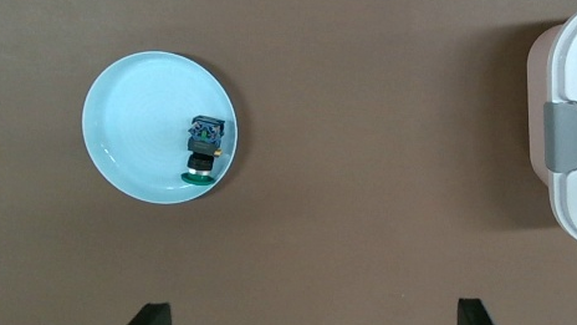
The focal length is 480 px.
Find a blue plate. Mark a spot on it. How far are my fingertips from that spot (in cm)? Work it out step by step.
Where the fingertips would meet: pixel (318, 308), depth ≈ 16.4 cm
Blue plate: pixel (147, 96), depth ≈ 57.9 cm
Forward = object depth − fingertip depth = 57.9 − 16.4 = 41.5 cm
Right of the fingertips ≈ -23.2 cm
Down from the fingertips ≈ -9.8 cm
Total distance = √(forward² + right² + down²) = √(41.5² + (-23.2)² + (-9.8)²) = 48.5 cm
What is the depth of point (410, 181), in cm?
60.0
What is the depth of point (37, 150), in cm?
59.4
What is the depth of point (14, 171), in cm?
60.0
